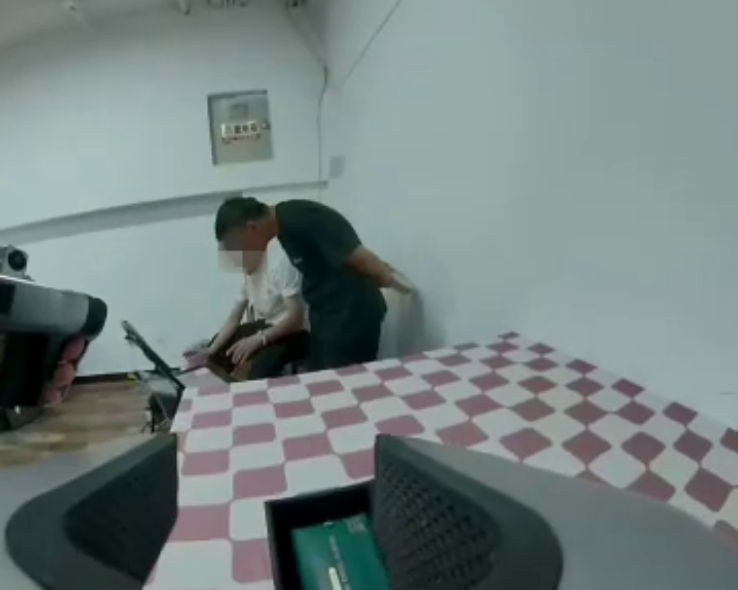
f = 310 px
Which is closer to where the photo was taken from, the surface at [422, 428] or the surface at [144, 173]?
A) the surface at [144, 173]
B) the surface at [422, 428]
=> B
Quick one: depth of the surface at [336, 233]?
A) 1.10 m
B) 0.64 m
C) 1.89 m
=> A
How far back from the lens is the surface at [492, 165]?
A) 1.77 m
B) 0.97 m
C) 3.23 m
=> B
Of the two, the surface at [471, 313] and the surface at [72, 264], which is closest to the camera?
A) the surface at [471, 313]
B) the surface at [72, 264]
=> A
